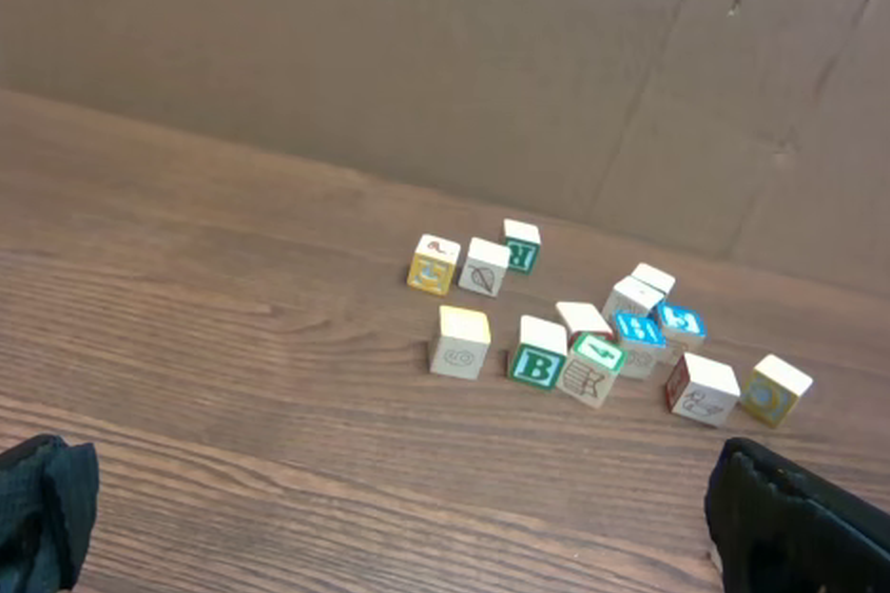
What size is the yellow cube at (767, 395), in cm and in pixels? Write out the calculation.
Actual span ≈ 3.9 cm
Opposite edges: (754, 414), (790, 367)
Span in the image = √((790 − 754)² + (414 − 367)²) = 59 px
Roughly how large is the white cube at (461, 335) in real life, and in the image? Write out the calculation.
Actual span ≈ 4.1 cm
Opposite edges: (454, 375), (467, 309)
Span in the image = √((467 − 454)² + (375 − 309)²) = 67 px
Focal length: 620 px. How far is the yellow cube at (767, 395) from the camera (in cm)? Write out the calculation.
Distance from the camera = focal length × actual span ÷ span in the image = 620 × 3.9 ÷ 59 = 41.0 cm
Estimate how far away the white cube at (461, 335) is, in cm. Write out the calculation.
Distance from the camera = focal length × actual span ÷ span in the image = 620 × 4.1 ÷ 67 = 37.9 cm
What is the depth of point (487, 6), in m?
0.553
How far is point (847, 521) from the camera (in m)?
0.065
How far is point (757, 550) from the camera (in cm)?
7.1
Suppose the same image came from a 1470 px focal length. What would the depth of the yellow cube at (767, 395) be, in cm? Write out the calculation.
Distance from the camera = focal length × actual span ÷ span in the image = 1470 × 3.9 ÷ 59 = 97.2 cm
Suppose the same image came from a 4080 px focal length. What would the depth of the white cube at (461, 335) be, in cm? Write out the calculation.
Distance from the camera = focal length × actual span ÷ span in the image = 4080 × 4.1 ÷ 67 = 249.7 cm
